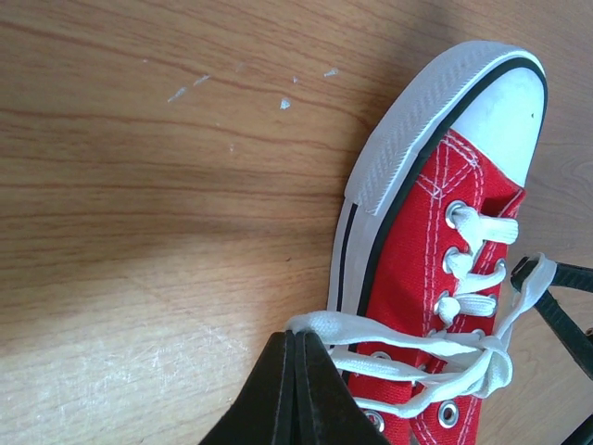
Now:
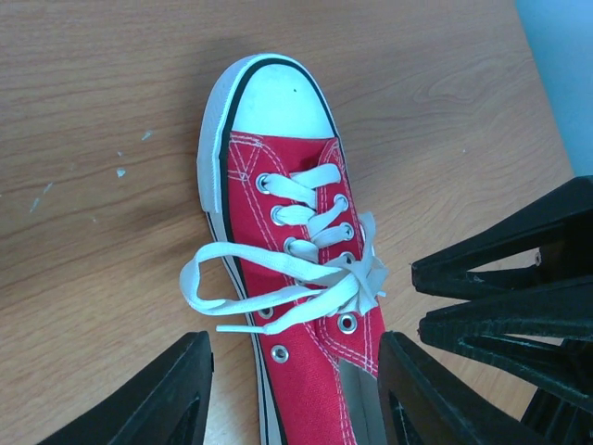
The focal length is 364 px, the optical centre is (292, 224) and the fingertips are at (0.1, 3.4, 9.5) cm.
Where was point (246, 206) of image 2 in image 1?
[422, 230]
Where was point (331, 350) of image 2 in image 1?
[417, 437]
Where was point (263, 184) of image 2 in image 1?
[453, 214]
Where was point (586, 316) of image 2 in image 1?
out of view
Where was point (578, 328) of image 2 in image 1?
out of view
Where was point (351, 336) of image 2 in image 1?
[446, 432]
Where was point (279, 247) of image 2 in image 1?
[433, 299]
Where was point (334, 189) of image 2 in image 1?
[502, 251]
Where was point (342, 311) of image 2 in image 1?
[449, 399]
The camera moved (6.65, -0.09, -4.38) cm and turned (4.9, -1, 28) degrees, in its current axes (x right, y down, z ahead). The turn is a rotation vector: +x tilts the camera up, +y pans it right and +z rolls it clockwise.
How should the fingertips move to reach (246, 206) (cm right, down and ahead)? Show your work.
Match in image 1: (422, 230)
Lens distortion: small
With the camera's turn undone = (422, 230) rotated by (-4.9, 1, -28) degrees = (424, 196)
Parallax in x = 424 − 246 = 178 px
Pixels from centre = 424 − 292 = 132 px
Depth = (focal length × move right − pixels from centre × move ahead) / parallax = (364 × 6.65 − 132 × (-4.38)) / 178 = (2420.6 − (-578.16)) / 178 = 2998.76 / 178 = 16.8 cm
Right of the camera = (x − centre x) × depth / focal length = (246 − 292) × 16.8 / 364 = -2.1 cm
Down from the camera = (y − centre y) × depth / focal length = (206 − 224) × 16.8 / 364 = -0.8 cm
From the fingertips = (right, down, depth) − fingertips = (-2.1, -0.8, 16.8) − (0.1, 3.4, 9.5) = (-2.2, -4.2, 7.3) cm
Would closing now pinch that exact spot? no
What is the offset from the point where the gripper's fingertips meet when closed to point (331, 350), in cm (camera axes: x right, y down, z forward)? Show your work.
Match in image 1: (417, 437)
Lens distortion: small
With the camera's turn undone = (417, 437) rotated by (-4.9, 1, -28) degrees = (528, 390)
Parallax in x = 528 − 331 = 197 px
Pixels from centre = 528 − 292 = 236 px
Depth = (focal length × move right − pixels from centre × move ahead) / parallax = (364 × 6.65 − 236 × (-4.38)) / 197 = (2420.6 − (-1033.68)) / 197 = 3454.28 / 197 = 17.5 cm
Right of the camera = (x − centre x) × depth / focal length = (331 − 292) × 17.5 / 364 = 1.9 cm
Down from the camera = (y − centre y) × depth / focal length = (350 − 224) × 17.5 / 364 = 6.1 cm
From the fingertips = (right, down, depth) − fingertips = (1.9, 6.1, 17.5) − (0.1, 3.4, 9.5) = (1.8, 2.7, 8.0) cm
Would closing now pinch that exact spot? no
